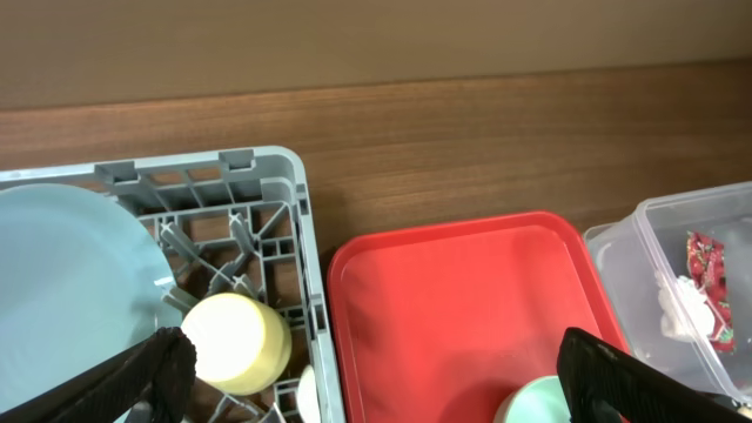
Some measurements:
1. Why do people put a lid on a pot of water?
A lid traps heat, so the water boils faster.
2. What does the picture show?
A robot gripper's view of a wooden table with a grey dish rack holding a pale blue plate, a red tray, and a clear plastic bin.
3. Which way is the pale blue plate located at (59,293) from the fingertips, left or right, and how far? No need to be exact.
219 millimeters to the left.
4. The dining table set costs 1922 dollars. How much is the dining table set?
The dining table set costs 1922 dollars.
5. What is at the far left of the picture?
A pale blue plate
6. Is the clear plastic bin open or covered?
Open
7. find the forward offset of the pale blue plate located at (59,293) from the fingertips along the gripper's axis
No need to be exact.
138 millimeters.
